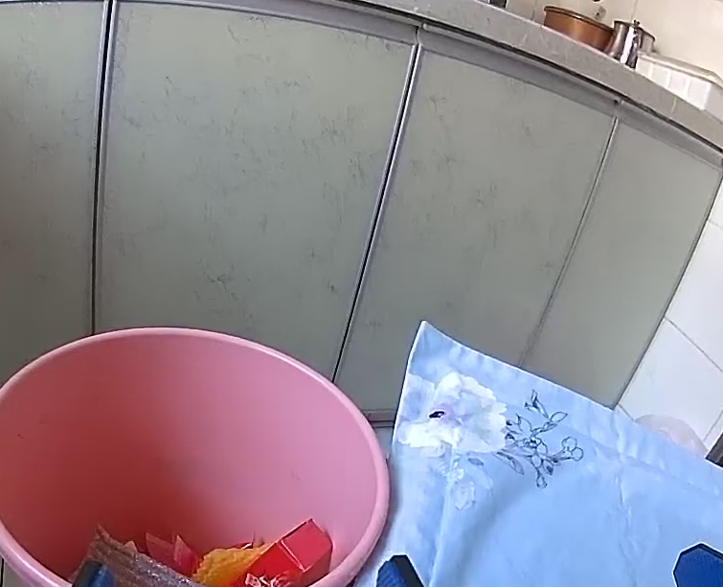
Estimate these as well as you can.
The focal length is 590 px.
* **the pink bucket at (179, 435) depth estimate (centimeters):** 39.9
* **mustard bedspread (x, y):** no mustard bedspread in this image
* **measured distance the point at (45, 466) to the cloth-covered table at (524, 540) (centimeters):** 29.3
